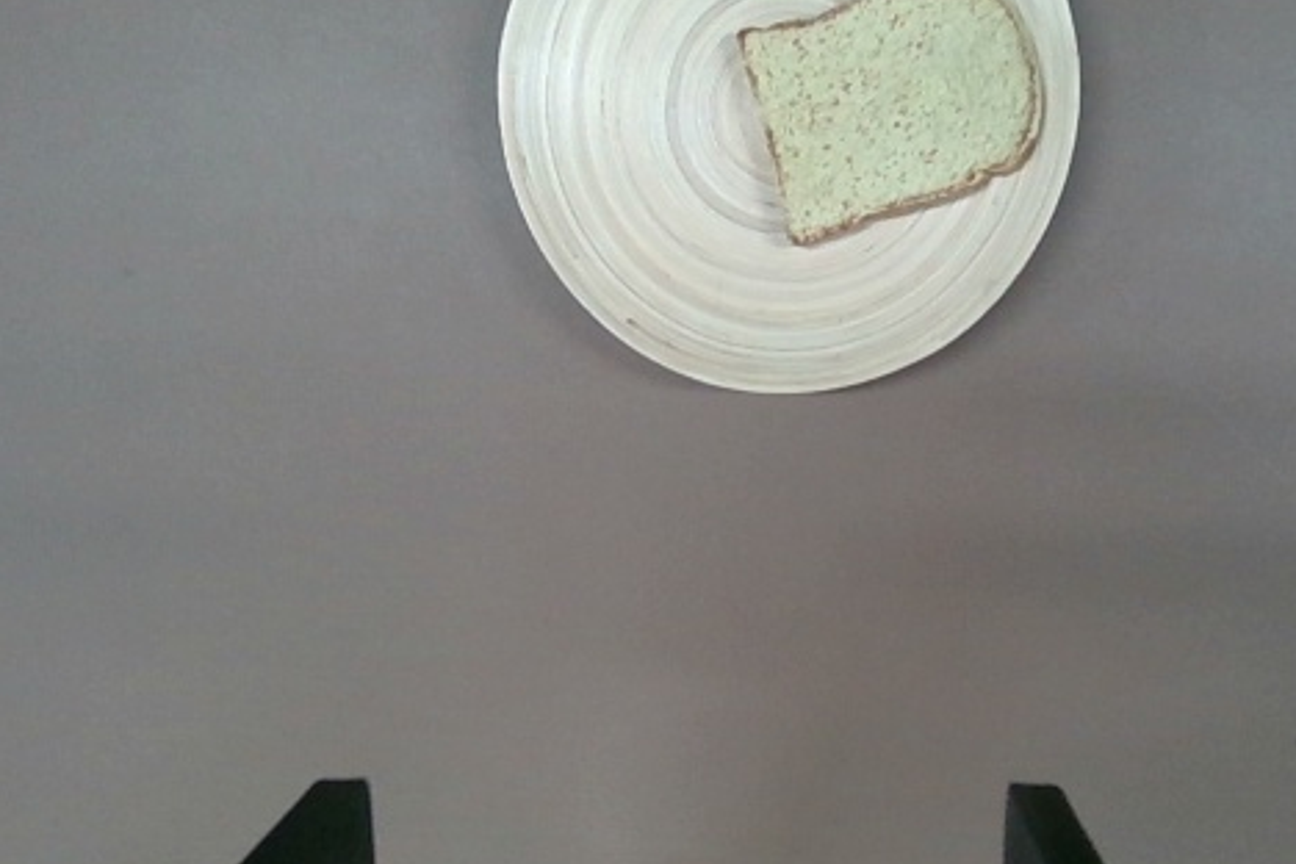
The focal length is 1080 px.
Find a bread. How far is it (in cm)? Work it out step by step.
Location: (898, 98)
Edge pixels: (769, 139), (1034, 60)
Size in pixels = √((1034 - 769)² + (139 - 60)²) = 277 px
True size ≈ 14.2 cm
Distance = focal length · true size / size in pixels = 1080 · 14.2 / 277 = 55.4 cm
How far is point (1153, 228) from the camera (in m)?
0.603
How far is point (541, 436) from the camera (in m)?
0.637
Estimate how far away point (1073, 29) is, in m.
0.554
